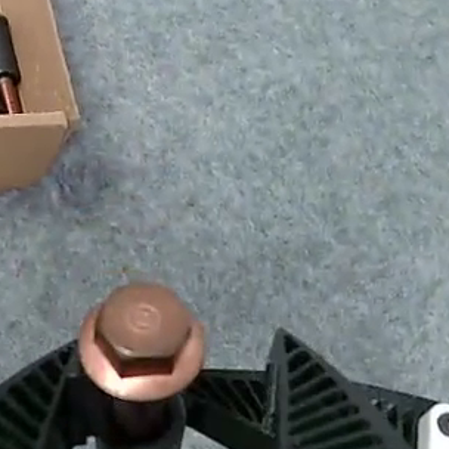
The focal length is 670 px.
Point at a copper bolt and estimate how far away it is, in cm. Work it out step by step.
Location: (142, 341)
Endpoints: (98, 386), (186, 305)
Apparent size = √((186 - 98)² + (386 - 305)²) = 120 px
True size ≈ 2.0 cm
Distance = focal length × true size / apparent size = 670 × 2.0 / 120 = 11.2 cm
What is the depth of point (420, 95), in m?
0.500
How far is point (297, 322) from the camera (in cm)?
38.1
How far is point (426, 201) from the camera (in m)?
0.456
